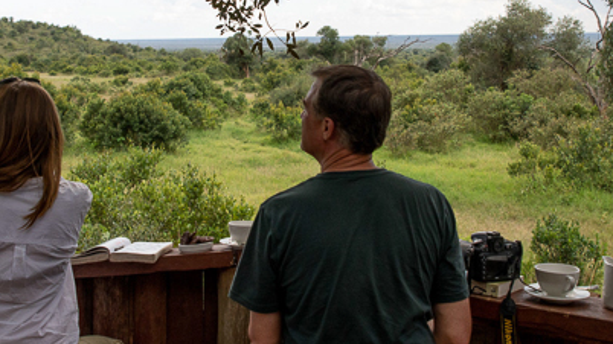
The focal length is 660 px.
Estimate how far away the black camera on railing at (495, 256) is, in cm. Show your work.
Edge pixels: (462, 254), (522, 254)
Actual size ≈ 17.3 cm
Size in pixels = 522 − 462 = 60 px
Distance = focal length × actual size / size in pixels = 660 × 17.3 / 60 = 190.3 cm
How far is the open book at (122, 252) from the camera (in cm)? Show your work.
Edge pixels: (76, 254), (167, 252)
Actual size ≈ 30.2 cm
Size in pixels = √((167 − 76)² + (254 − 252)²) = 91 px
Distance = focal length × actual size / size in pixels = 660 × 30.2 / 91 = 219.0 cm
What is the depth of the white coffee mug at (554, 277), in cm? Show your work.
Edge pixels: (535, 276), (579, 276)
Actual size ≈ 12.1 cm
Size in pixels = 579 − 535 = 44 px
Distance = focal length × actual size / size in pixels = 660 × 12.1 / 44 = 181.5 cm
